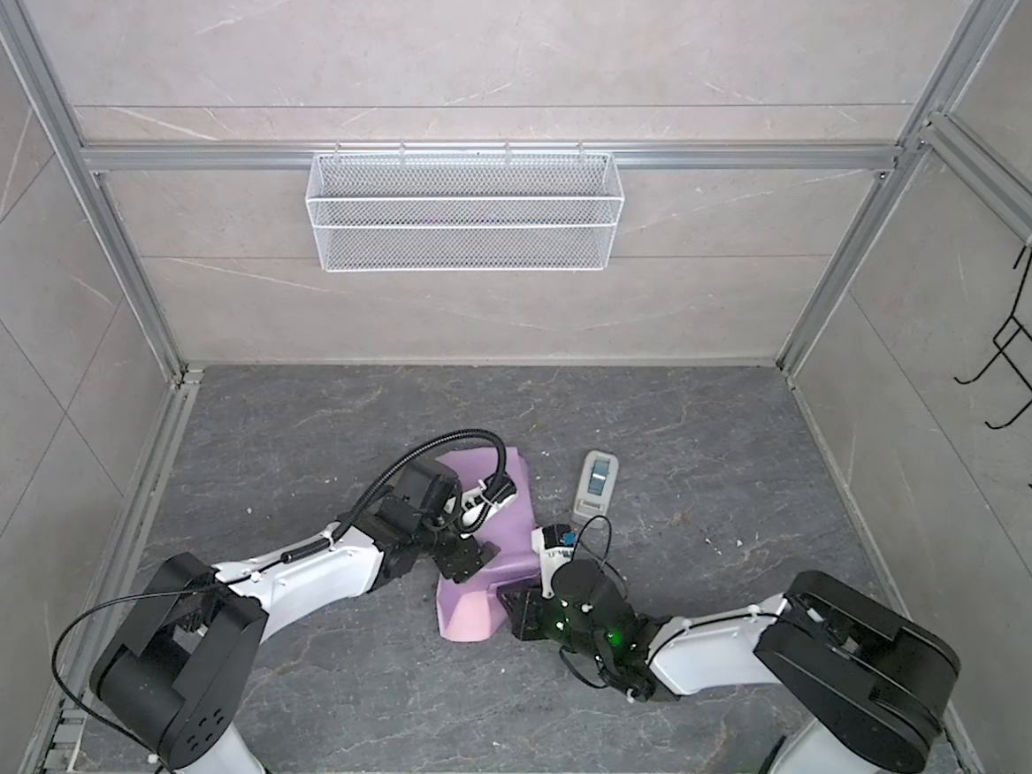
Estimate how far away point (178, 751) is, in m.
0.452
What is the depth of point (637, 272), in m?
1.106
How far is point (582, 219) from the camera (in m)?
0.902
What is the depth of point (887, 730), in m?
0.446
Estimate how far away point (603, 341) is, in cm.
123.1
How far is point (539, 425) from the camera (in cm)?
114.1
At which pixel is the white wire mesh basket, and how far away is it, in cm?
(565, 218), 90.1 cm
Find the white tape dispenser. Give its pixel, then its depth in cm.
(595, 488), 100.9 cm
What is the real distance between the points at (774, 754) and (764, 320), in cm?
78.4
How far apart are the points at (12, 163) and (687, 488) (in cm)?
107.0
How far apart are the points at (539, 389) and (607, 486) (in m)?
0.258
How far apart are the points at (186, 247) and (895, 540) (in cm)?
122.7
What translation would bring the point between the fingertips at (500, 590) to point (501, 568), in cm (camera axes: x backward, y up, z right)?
2.6, 3.7, -0.1
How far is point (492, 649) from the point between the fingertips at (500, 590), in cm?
8.0
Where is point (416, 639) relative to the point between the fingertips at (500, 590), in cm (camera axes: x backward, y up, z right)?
1.0, -6.6, -11.9
